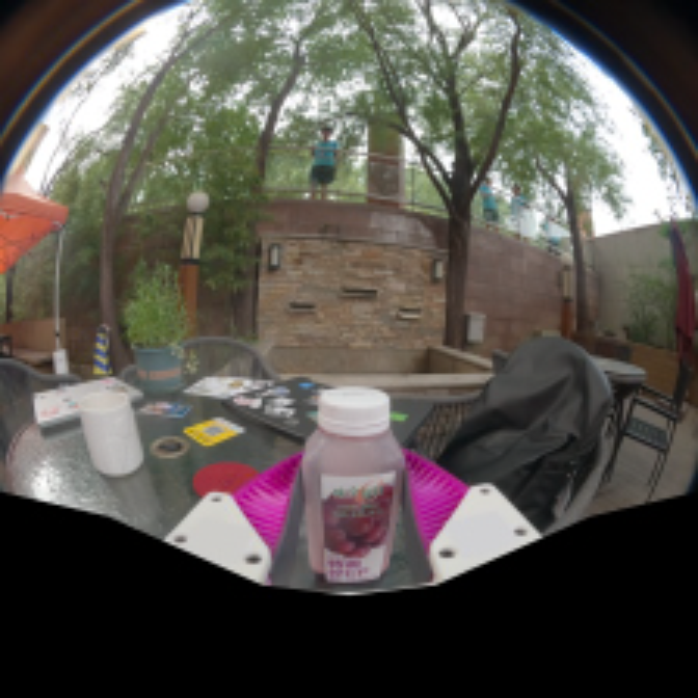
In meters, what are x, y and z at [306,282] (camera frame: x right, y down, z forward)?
(-0.524, -0.783, 3.168)

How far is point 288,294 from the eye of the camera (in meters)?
3.143

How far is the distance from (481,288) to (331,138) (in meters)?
3.102

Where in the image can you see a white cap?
[353,412]

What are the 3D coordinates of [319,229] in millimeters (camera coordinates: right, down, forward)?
(-386, -1460, 3125)

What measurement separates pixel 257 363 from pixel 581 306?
5342 millimetres

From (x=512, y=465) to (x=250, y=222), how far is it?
2864 millimetres

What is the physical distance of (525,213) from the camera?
370.0 centimetres

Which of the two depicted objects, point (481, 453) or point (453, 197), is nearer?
point (481, 453)

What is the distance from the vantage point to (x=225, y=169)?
2131 mm

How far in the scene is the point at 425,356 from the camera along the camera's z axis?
12.005 ft

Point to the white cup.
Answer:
(113, 428)

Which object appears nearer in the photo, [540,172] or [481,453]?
[481,453]

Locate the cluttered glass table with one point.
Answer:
(63,484)

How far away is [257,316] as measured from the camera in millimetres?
3103

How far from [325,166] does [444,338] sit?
113.04 inches

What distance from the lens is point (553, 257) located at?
13.069 feet

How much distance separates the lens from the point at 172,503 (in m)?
0.220

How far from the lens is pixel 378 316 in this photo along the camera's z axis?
11.242ft
